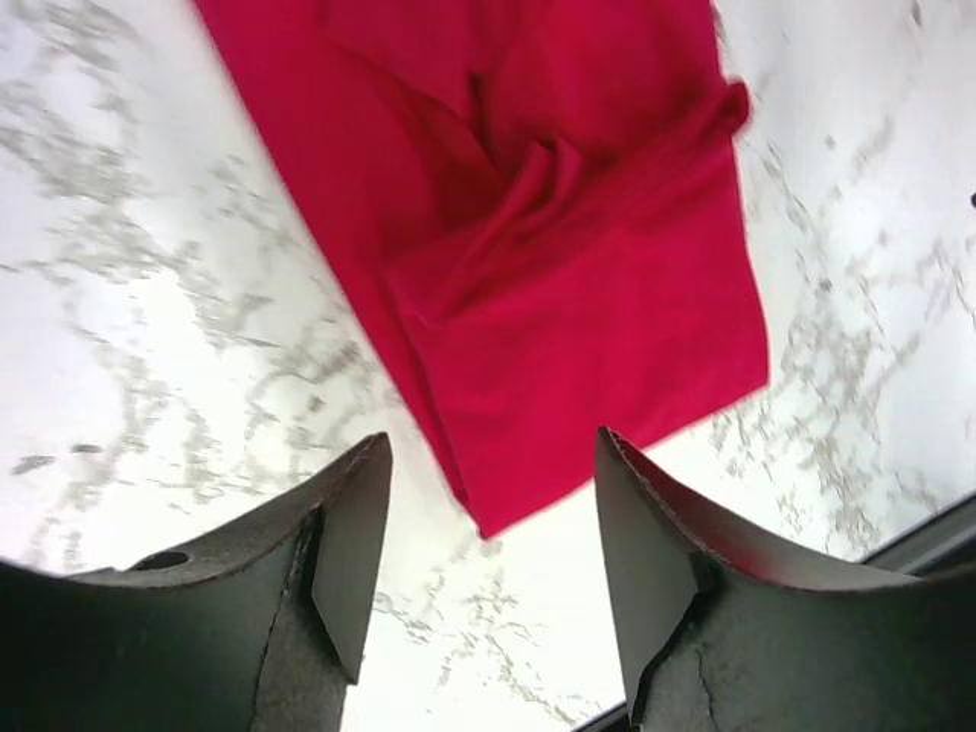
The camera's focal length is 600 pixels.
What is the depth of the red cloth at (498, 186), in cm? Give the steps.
True size: about 19.4 cm
Endpoints: (336, 272), (719, 70)
Size in the image = sqrt((719 - 336)^2 + (272 - 70)^2) = 433 px
Distance = focal length * true size / size in the image = 600 * 19.4 / 433 = 26.9 cm
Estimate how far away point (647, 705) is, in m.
0.095
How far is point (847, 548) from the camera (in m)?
0.438
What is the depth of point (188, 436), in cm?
25.6
